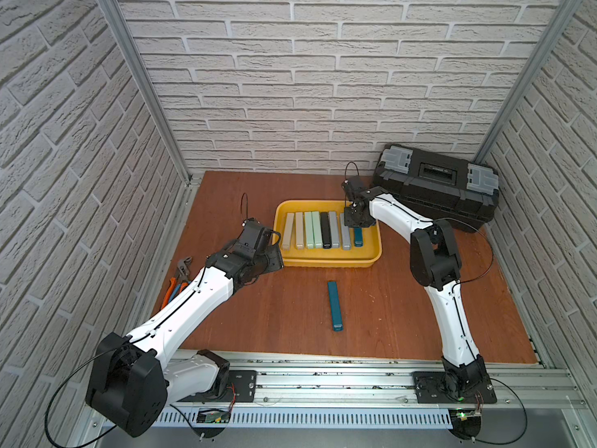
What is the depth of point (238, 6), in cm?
78.5
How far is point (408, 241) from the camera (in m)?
0.63
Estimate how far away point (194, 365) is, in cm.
59.3
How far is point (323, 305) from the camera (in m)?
0.89
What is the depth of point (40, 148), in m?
0.59
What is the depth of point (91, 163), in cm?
72.6
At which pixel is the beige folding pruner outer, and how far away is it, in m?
(289, 220), 1.057 m
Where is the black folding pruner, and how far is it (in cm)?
(324, 218), 106.2 cm
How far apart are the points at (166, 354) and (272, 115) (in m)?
0.83
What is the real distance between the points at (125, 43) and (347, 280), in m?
0.95
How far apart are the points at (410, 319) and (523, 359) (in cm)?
31.0
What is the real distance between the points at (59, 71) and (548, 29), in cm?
122.0
